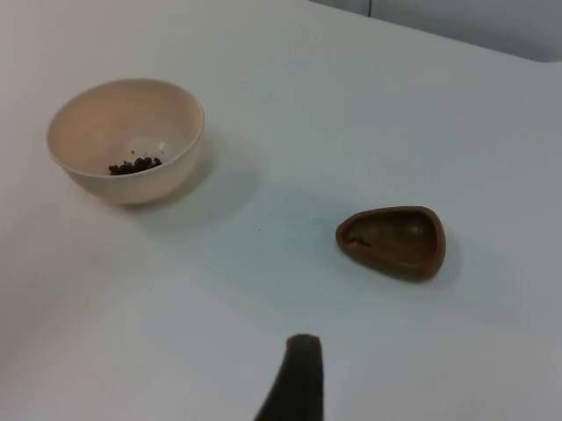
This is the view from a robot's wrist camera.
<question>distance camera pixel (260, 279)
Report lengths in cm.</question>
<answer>Close to 47cm.</answer>
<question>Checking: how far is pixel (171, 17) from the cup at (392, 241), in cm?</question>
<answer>Estimated: 49cm.</answer>
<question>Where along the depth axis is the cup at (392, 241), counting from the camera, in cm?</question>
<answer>It's 48cm away.</answer>
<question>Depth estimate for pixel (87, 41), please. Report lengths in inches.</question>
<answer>The depth is 29in.</answer>
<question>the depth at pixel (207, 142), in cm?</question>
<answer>About 59cm.</answer>
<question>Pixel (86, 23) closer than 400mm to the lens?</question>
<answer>No</answer>
